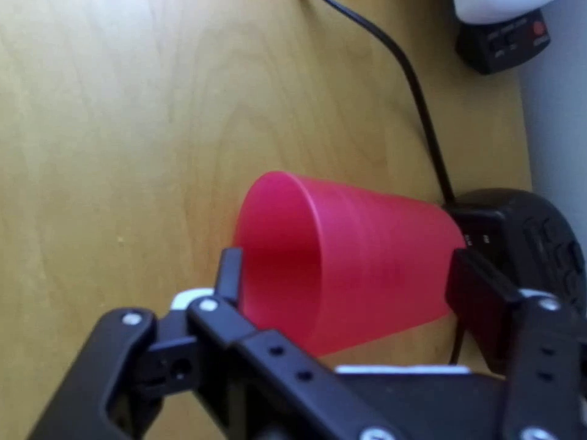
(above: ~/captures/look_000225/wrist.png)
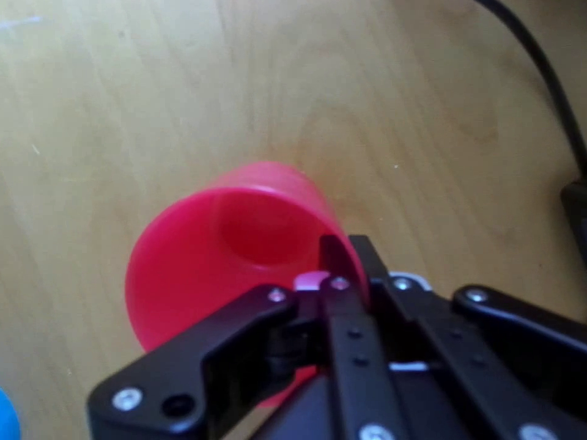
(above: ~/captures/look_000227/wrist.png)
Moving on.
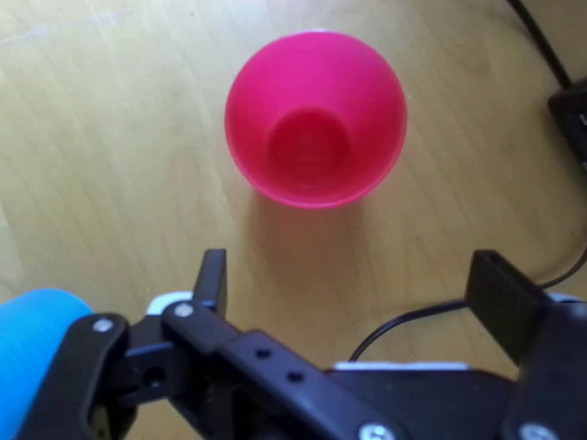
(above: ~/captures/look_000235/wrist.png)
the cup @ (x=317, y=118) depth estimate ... 272 mm.
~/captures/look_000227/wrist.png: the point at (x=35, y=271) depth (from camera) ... 219 mm.
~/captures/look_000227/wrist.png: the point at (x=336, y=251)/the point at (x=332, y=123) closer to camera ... The point at (x=336, y=251).
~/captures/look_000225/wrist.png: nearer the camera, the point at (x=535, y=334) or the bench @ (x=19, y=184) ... The point at (x=535, y=334).
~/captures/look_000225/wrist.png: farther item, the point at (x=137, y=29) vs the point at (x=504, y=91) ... The point at (x=504, y=91).
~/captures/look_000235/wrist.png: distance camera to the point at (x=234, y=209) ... 275 mm.
